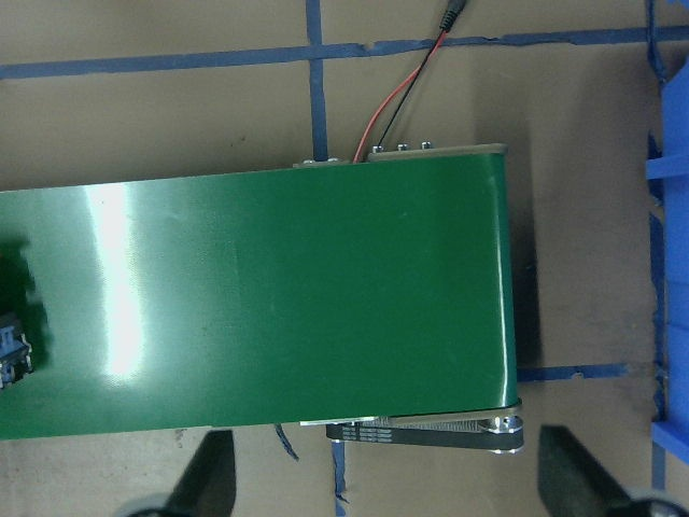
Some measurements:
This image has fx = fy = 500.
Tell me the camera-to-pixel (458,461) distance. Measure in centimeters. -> 37.5
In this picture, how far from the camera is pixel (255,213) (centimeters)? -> 29.4
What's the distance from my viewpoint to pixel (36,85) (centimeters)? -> 35.9
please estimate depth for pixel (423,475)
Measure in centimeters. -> 37.6
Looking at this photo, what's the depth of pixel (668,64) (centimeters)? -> 35.2
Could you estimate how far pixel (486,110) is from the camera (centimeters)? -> 35.6
